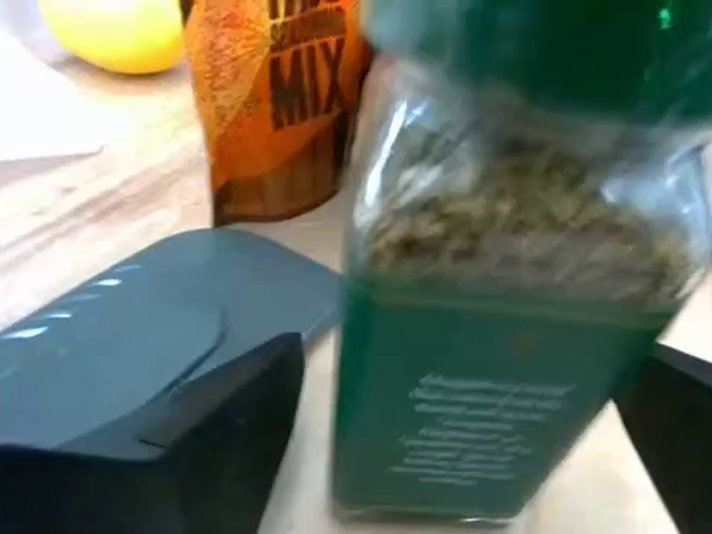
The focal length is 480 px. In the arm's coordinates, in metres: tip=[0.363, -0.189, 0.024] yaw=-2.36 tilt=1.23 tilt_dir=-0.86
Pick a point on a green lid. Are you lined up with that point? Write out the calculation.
Green lid: at (677, 61)
Spot straight below the gripper: (411, 442)
Error right in the image ≈ 0.004 m
Error up in the image ≈ -0.023 m (measured in the arm's xy plane; from this camera angle, the point appears above the landing spot)
Image right, in the arm's axes = (cos(yaw), sin(yaw)) = (cos(-2.36), sin(-2.36)) = (-0.710, -0.704)
Image up, in the arm's axes = (-sin(yaw), cos(yaw)) = (0.704, -0.710)
Move = error right * image right + error up * image up = 0.004 * (-0.710, -0.704) + (-0.023) * (0.704, -0.710) = (-0.019, 0.014) m
Goal = tip + move = (0.363, -0.189) + (-0.019, 0.014) = (0.344, -0.175) m
Distance to move = sqrt((-0.019)^2 + 0.014^2) = 0.024 m
Lined up (within 0.02 m)? 0.024 >= 0.02, so no
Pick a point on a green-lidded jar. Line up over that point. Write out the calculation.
Green-lidded jar: at (531, 236)
Spot straight below the gripper: (411, 442)
Error right in the image ≈ -0.003 m
Error up in the image ≈ -0.025 m (measured in the arm's xy plane; from this camera angle, the point appears above the landing spot)
Image right, in the arm's axes = (cos(yaw), sin(yaw)) = (cos(-2.36), sin(-2.36)) = (-0.710, -0.704)
Image up, in the arm's axes = (-sin(yaw), cos(yaw)) = (0.704, -0.710)
Move = error right * image right + error up * image up = -0.003 * (-0.710, -0.704) + (-0.025) * (0.704, -0.710) = (-0.015, 0.020) m
Goal = tip + move = (0.363, -0.189) + (-0.015, 0.020) = (0.348, -0.169) m
Distance to move = sqrt((-0.015)^2 + 0.020^2) = 0.025 m
Lined up before moving (within 0.02 m)? 0.025 >= 0.02, so no
